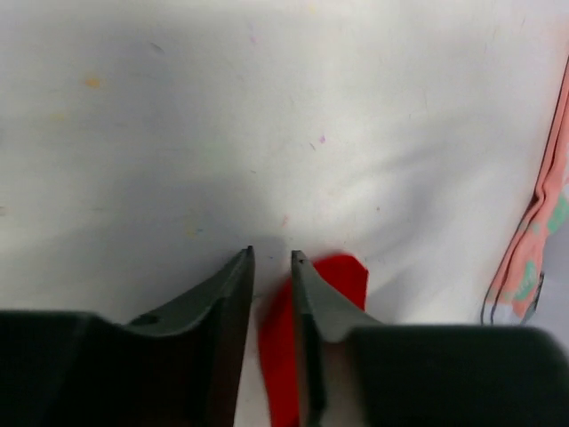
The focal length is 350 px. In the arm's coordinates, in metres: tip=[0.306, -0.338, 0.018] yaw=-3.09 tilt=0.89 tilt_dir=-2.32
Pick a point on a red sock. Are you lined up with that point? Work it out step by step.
Red sock: at (342, 271)
Where the gripper would land, going straight down: (256, 250)
Gap right in the picture ≈ 0.058 m
Gap up in the picture ≈ -0.028 m
Picture right, in the arm's axes = (cos(yaw), sin(yaw)) = (cos(-3.09), sin(-3.09)) = (-0.999, -0.052)
Picture up, in the arm's axes = (-sin(yaw), cos(yaw)) = (0.052, -0.999)
Move = gap right · picture right + gap up · picture up = 0.058 · (-0.999, -0.052) + (-0.028) · (0.052, -0.999) = (-0.059, 0.025) m
Goal = tip + move = (0.306, -0.338) + (-0.059, 0.025) = (0.247, -0.313) m
Length of the move = √((-0.059)² + 0.025²) = 0.064 m
Lined up (within 0.02 m)? 0.064 ≥ 0.02, so no
